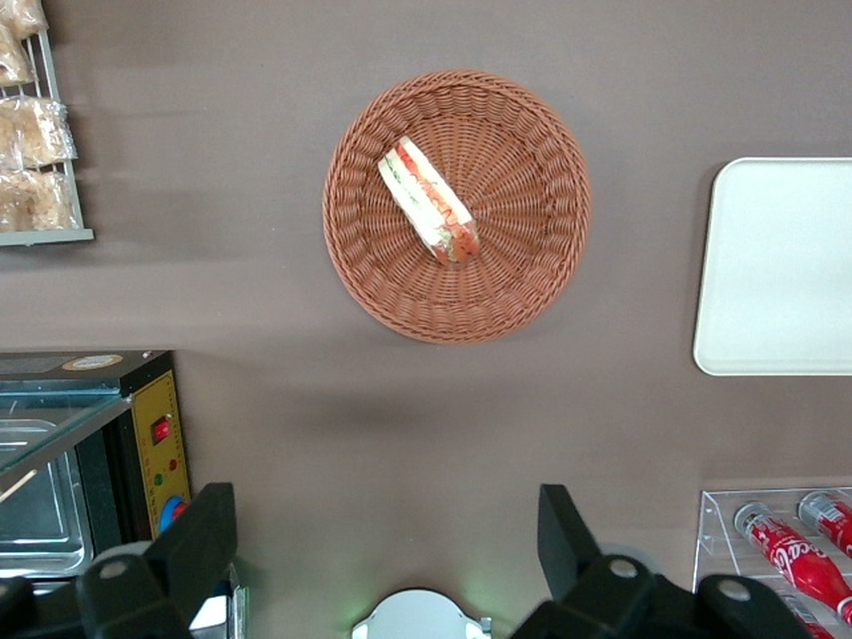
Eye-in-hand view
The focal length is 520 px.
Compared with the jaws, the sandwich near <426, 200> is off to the right.
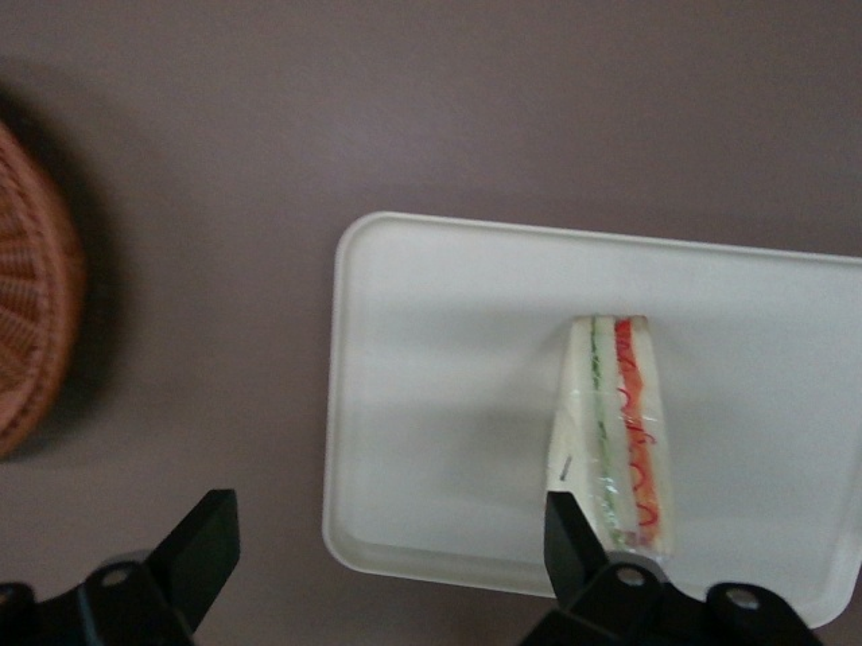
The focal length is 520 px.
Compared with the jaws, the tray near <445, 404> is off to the right.
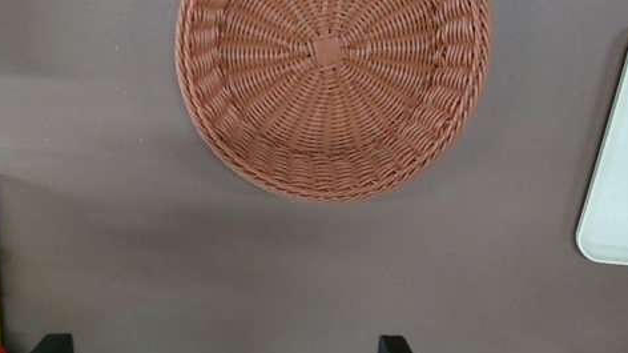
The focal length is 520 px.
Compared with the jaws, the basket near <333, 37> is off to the right.
